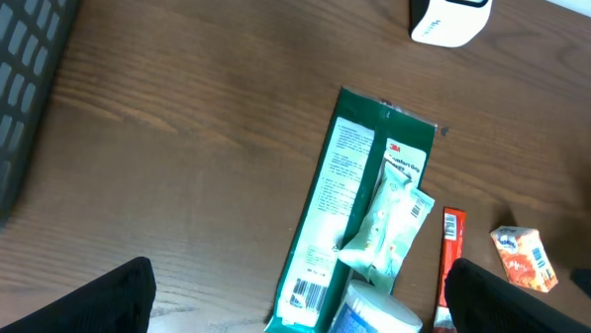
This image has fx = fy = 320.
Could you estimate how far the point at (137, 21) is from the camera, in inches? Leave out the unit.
14.6
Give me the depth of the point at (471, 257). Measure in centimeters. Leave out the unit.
42.7
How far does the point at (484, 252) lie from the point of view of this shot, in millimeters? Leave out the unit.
432
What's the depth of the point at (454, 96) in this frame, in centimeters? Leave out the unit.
45.4
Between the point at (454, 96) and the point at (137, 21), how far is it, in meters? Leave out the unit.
0.426
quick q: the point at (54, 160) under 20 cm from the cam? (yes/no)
no
